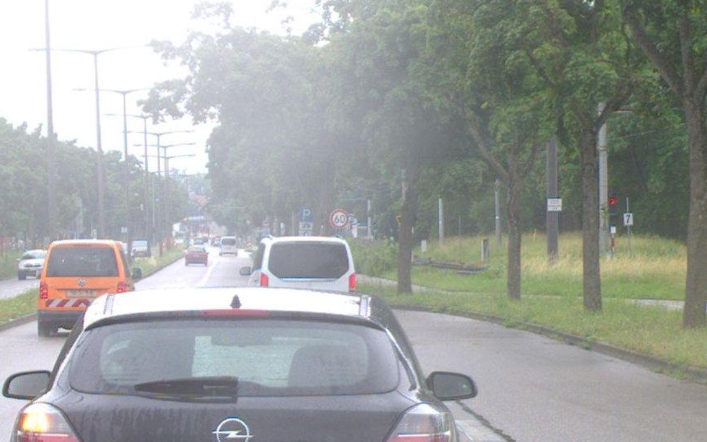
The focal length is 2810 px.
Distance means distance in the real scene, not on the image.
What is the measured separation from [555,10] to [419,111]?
23.5 meters

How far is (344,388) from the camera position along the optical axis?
9135 mm

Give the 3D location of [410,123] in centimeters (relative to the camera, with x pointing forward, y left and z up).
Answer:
(7726, -156, 267)

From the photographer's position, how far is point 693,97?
4765 cm

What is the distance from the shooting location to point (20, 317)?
56.4m

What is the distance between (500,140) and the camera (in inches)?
2715

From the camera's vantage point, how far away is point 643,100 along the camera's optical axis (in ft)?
187

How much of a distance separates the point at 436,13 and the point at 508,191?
10.4 meters

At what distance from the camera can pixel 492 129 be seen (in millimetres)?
77779

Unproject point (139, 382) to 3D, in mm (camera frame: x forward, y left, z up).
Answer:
(9120, 694, -521)

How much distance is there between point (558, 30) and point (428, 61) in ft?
79.8

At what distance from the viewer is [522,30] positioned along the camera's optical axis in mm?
54555

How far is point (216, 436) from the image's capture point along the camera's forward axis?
8938 millimetres

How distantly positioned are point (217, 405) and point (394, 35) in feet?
227

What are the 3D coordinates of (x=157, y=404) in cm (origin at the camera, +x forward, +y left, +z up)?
(901, 63, -59)

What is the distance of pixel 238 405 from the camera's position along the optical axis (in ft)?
29.4
